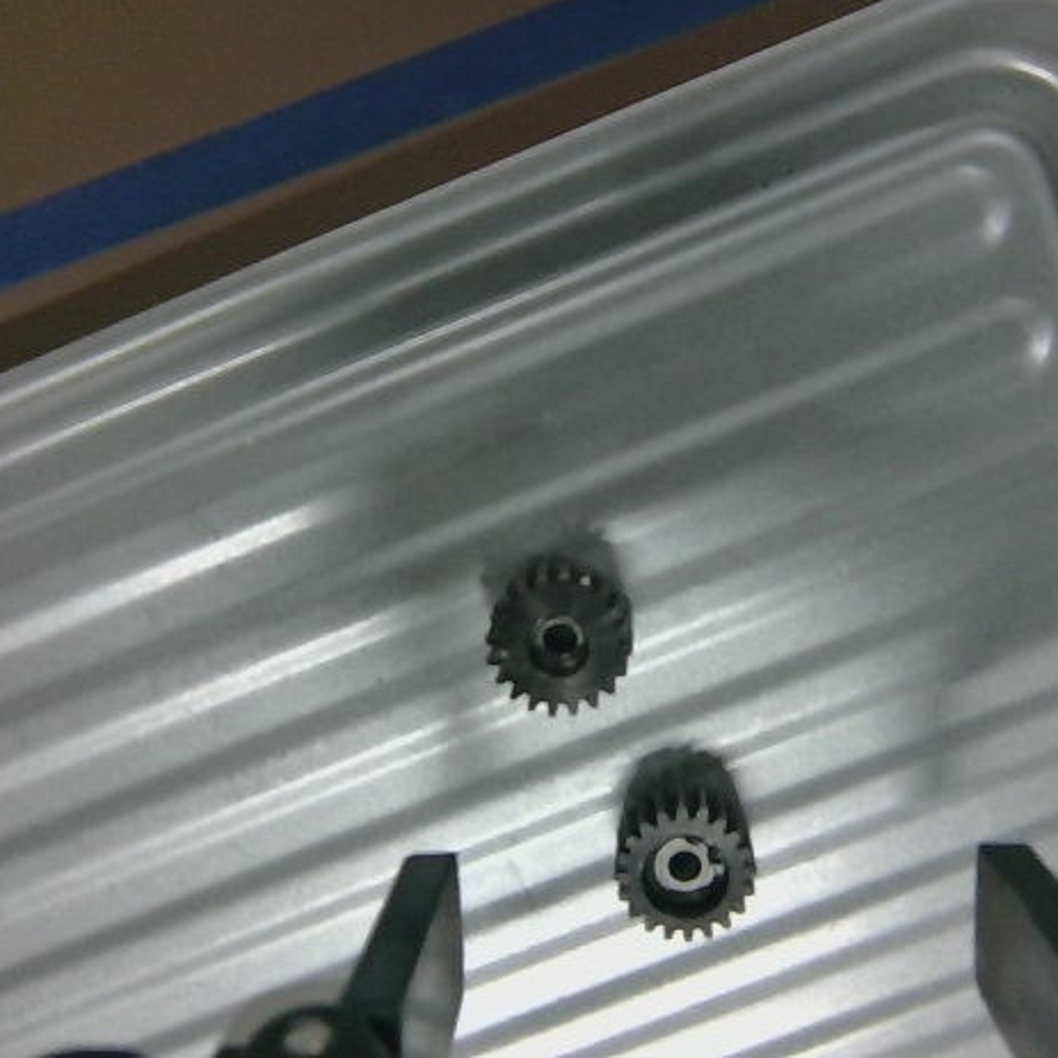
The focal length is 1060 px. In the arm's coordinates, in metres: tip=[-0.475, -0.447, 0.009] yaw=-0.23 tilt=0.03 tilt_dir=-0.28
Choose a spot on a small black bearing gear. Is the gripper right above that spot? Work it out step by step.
Small black bearing gear: at (563, 618)
Where the gripper would land: (713, 892)
Gap right in the image: about -0.020 m
Gap up in the image: about 0.043 m
Image right, in the arm's axes = (cos(yaw), sin(yaw)) = (cos(-0.23), sin(-0.23)) = (0.974, -0.228)
Image up, in the arm's axes = (-sin(yaw), cos(yaw)) = (0.228, 0.974)
Move = gap right * image right + gap up * image up = -0.020 * (0.974, -0.228) + 0.043 * (0.228, 0.974) = (-0.010, 0.046) m
New position = tip + move = (-0.475, -0.447) + (-0.010, 0.046) = (-0.485, -0.401) m
Length of the move = sqrt((-0.010)^2 + 0.046^2) = 0.047 m
Lined up (within 0.02 m)? 0.047 >= 0.02, so no
